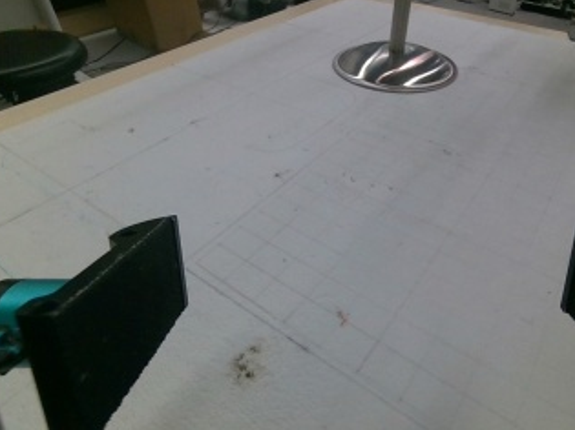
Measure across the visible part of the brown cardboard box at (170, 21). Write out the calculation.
Actual span ~ 47.6 cm
Opposite edges: (115, 21), (201, 21)
Span in the image = 201 - 115 = 86 px
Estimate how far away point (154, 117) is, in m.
0.379
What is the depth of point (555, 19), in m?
2.701
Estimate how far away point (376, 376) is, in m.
0.194
